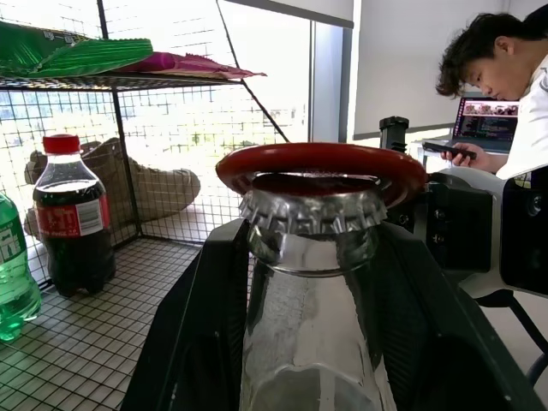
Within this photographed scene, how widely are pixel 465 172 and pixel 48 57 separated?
206 mm

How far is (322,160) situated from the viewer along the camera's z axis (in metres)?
0.069

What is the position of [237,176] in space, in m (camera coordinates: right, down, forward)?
(-0.008, -0.007, 0.076)

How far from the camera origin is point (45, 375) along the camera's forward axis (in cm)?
24.0

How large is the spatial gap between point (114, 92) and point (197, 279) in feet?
1.411

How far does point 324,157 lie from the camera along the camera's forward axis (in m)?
0.069

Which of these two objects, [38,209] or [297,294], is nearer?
[297,294]

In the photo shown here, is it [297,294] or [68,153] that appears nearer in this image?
[297,294]

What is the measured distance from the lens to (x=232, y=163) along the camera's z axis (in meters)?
0.073

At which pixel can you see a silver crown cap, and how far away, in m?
(313, 210), 0.070 m

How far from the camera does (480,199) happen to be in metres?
0.143

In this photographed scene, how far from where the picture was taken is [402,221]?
0.151m

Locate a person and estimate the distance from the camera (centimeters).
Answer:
(493,76), 91.3 centimeters

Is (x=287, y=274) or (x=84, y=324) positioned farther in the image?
(x=84, y=324)

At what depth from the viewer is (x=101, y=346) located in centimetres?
26.8

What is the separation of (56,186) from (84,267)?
82mm

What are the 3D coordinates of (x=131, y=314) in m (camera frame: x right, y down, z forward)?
(-0.133, 0.100, 0.308)

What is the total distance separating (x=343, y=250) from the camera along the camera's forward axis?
7.5 centimetres
